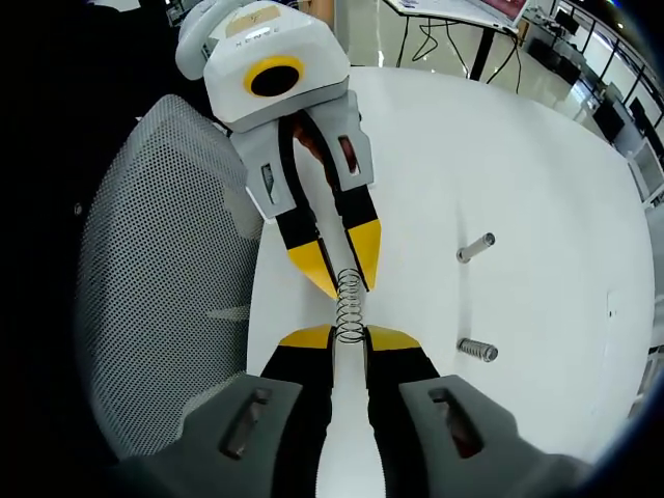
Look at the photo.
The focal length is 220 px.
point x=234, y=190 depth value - 235 mm
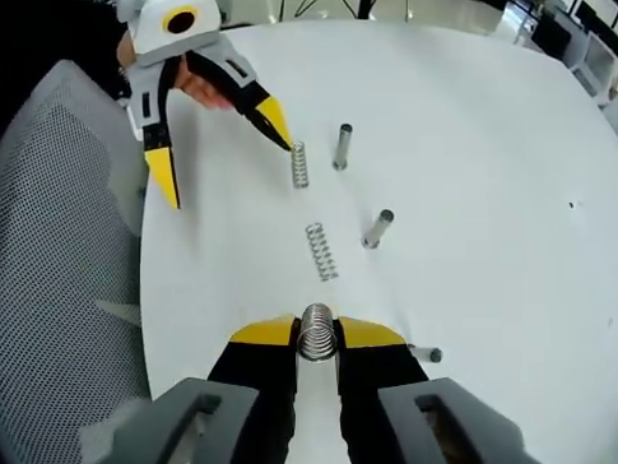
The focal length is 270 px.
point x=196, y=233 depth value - 259 mm
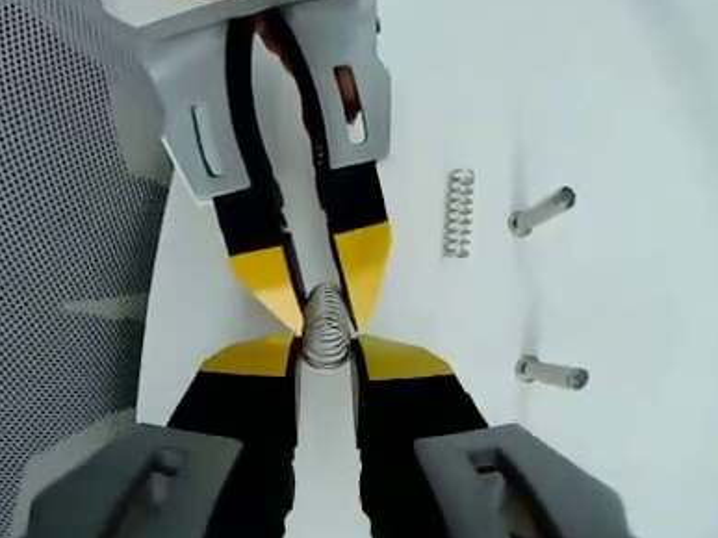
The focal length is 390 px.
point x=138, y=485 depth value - 53 mm
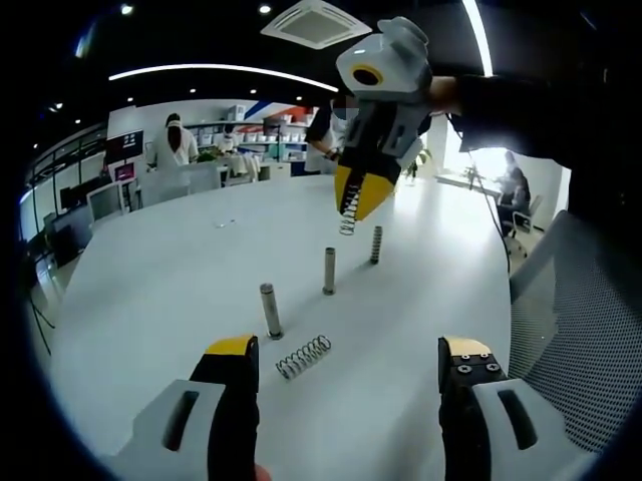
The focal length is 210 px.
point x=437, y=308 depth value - 238 mm
